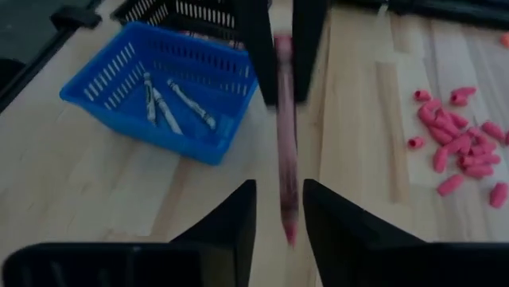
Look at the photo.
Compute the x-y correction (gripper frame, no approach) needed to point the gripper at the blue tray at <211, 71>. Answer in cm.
left 6.2 cm, up 3.1 cm
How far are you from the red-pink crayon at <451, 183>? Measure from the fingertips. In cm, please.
23.7 cm
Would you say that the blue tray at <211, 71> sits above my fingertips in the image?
yes
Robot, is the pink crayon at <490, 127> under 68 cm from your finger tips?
yes
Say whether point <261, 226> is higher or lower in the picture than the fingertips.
lower
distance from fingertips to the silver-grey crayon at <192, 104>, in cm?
19.8 cm
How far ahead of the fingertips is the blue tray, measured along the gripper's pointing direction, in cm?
19.7 cm
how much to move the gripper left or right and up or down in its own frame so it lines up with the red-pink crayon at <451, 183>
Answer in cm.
right 18.4 cm, down 7.2 cm
